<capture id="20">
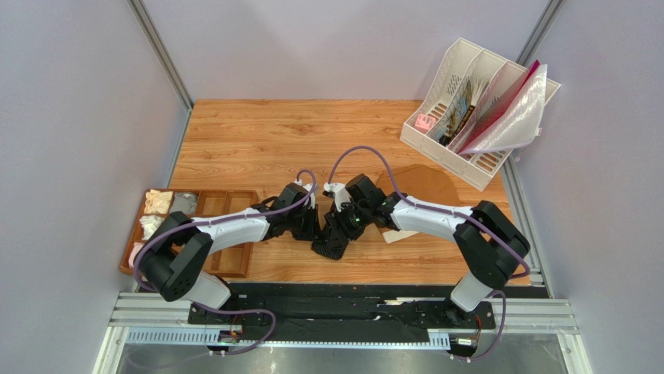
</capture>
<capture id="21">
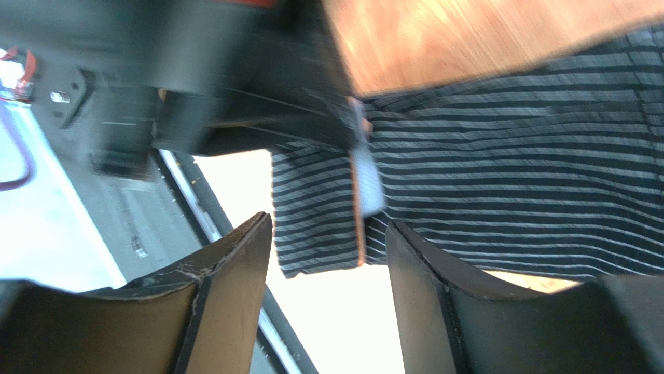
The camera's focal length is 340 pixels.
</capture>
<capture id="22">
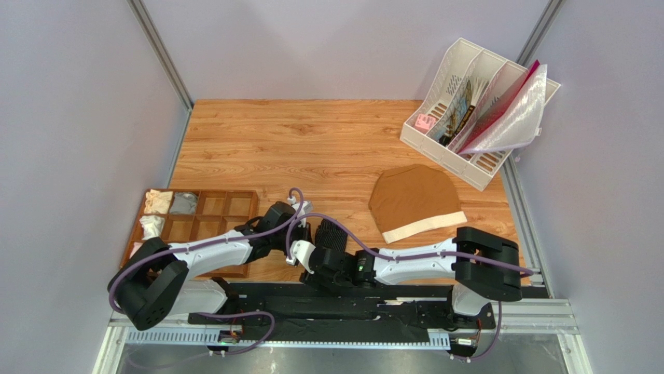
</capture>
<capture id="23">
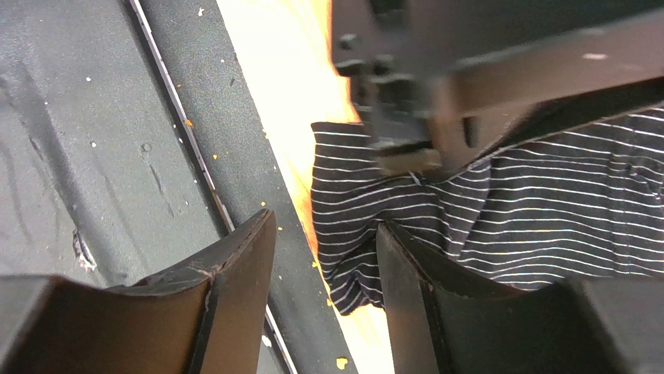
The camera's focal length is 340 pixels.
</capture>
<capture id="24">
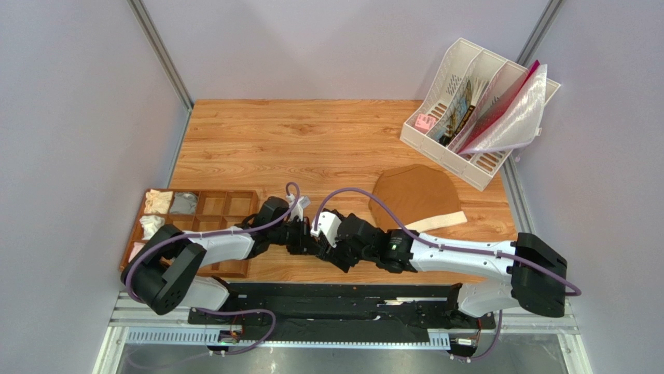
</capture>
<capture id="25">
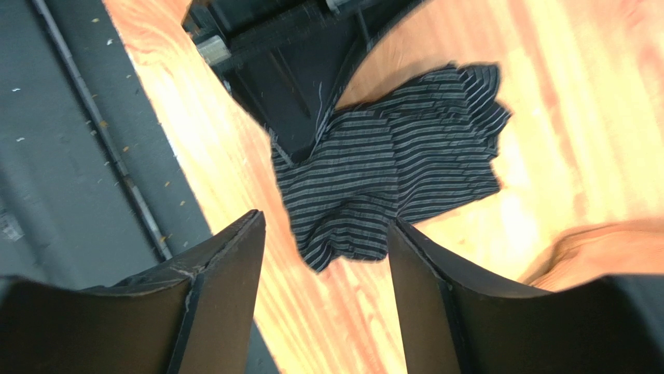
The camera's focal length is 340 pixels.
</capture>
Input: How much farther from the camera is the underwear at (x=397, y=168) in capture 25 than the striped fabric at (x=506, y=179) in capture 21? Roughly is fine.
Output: 0.08 m.
